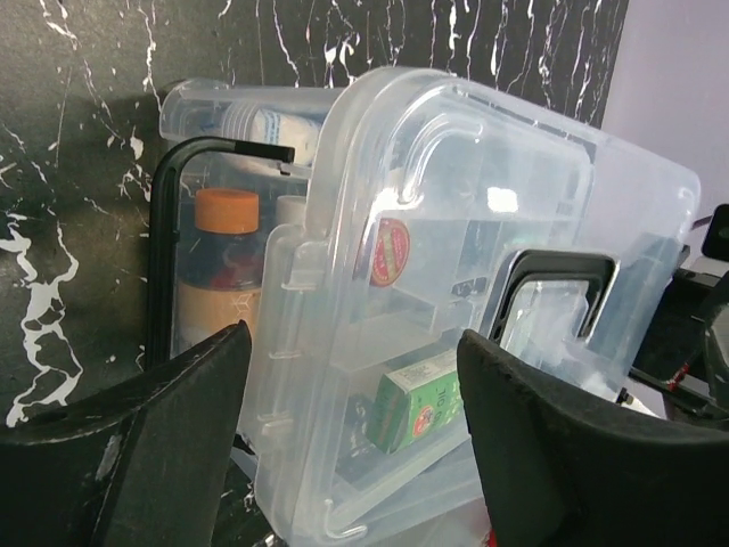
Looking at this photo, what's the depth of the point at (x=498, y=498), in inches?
4.0
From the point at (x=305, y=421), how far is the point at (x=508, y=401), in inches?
2.8
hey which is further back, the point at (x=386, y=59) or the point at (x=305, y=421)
point at (x=386, y=59)
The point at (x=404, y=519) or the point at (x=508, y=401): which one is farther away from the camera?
point at (x=404, y=519)
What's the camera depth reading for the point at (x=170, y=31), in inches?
7.5
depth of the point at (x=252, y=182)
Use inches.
8.4
